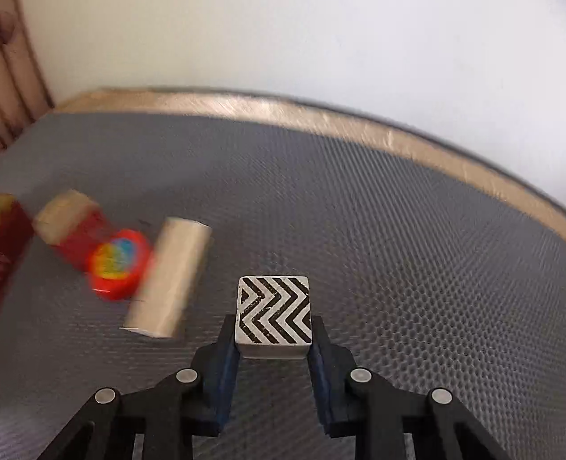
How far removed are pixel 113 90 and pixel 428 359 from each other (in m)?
0.643

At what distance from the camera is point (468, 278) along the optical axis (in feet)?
0.554

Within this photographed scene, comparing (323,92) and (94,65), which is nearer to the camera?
(323,92)

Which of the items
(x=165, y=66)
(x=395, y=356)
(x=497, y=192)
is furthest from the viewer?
(x=165, y=66)

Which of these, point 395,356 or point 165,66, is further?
point 165,66

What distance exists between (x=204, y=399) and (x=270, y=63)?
15.09 inches

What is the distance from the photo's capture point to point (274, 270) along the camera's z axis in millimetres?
176

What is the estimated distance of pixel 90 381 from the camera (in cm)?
12.3

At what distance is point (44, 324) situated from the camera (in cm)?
14.4

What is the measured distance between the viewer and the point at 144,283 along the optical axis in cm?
14.8

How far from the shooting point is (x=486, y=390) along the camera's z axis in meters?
0.118

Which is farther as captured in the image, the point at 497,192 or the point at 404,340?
the point at 497,192

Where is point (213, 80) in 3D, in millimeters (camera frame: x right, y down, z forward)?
(-108, -241, 384)

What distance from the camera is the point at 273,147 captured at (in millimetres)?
259

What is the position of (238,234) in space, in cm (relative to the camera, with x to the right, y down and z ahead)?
(-3.2, 0.3, 19.4)

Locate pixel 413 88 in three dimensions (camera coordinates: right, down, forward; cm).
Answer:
(15.8, -17.3, 27.4)

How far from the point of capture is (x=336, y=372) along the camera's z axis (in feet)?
0.260

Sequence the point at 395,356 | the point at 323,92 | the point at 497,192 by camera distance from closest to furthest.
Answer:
the point at 395,356
the point at 497,192
the point at 323,92

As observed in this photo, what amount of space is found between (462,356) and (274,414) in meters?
0.122

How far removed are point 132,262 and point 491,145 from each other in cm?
40.3

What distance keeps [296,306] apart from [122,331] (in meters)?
0.117

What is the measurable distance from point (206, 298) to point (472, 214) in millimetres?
232

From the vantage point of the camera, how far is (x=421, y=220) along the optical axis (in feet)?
0.661
